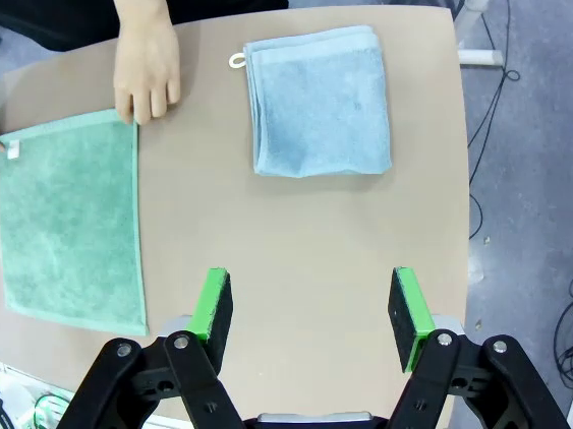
I'm curious how wide the blue towel near 318,88 is. A rough figure will do.
=> 17 centimetres.
From the camera's point of view, is the green towel near 68,189 or the blue towel near 318,88 farther away?
=> The green towel.
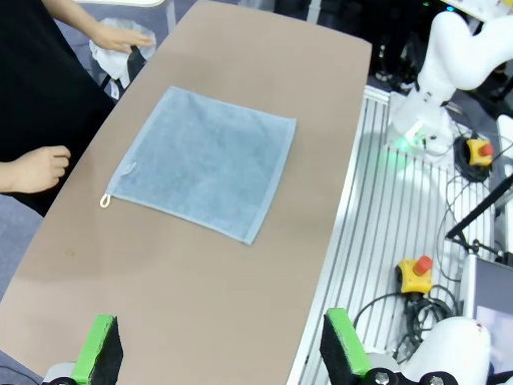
I'm curious how wide the cloth near 205,159 is. A rough figure will do.
=> 35 centimetres.
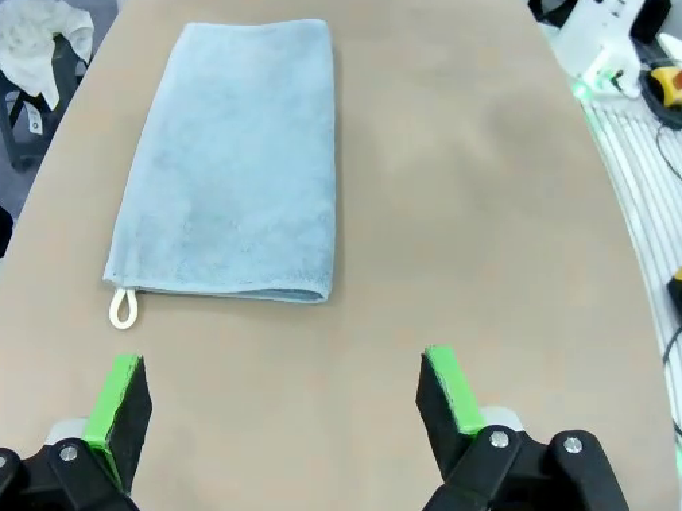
I'm curious how wide the towel near 228,205 is. A rough figure will do.
=> 18 centimetres.
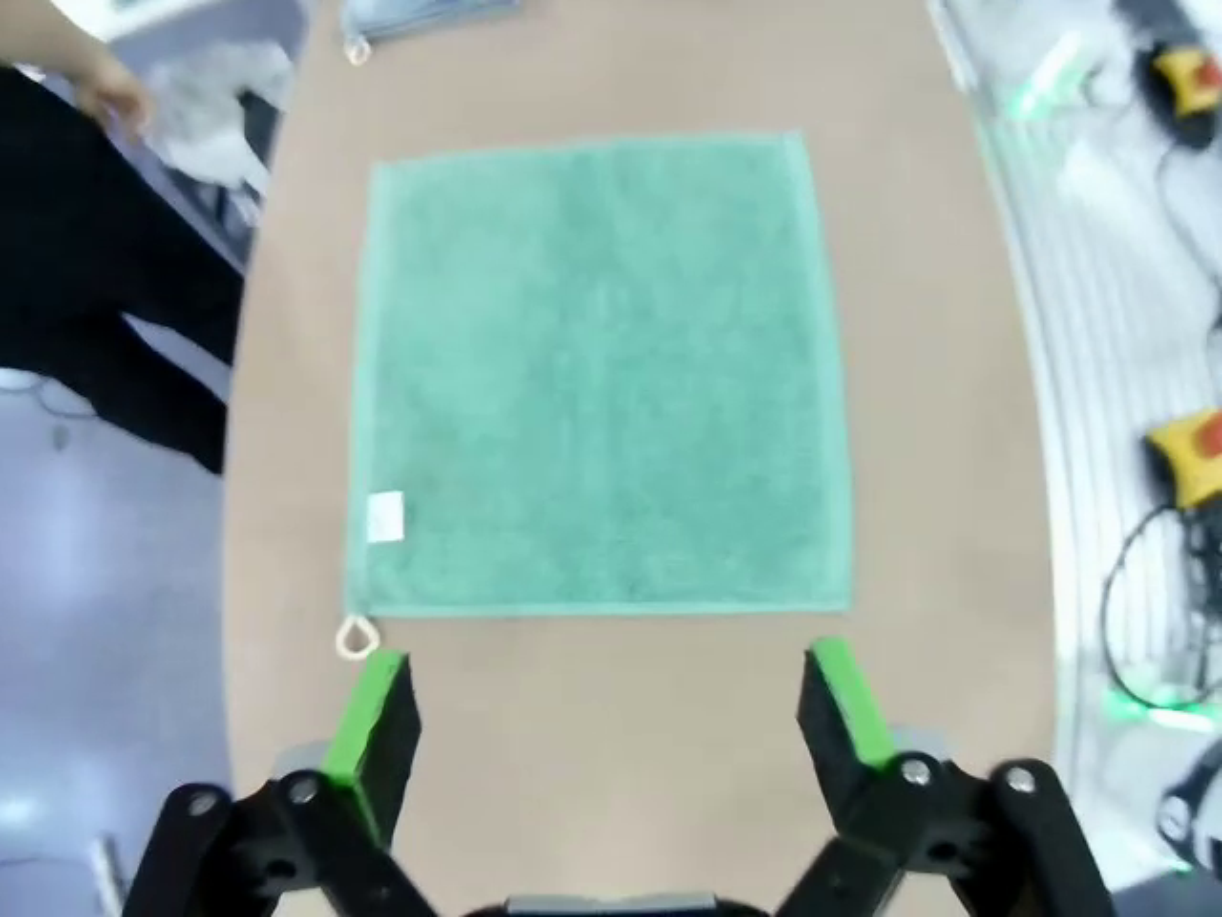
I'm curious how wide the green towel is. A rough figure will do.
=> 34 centimetres.
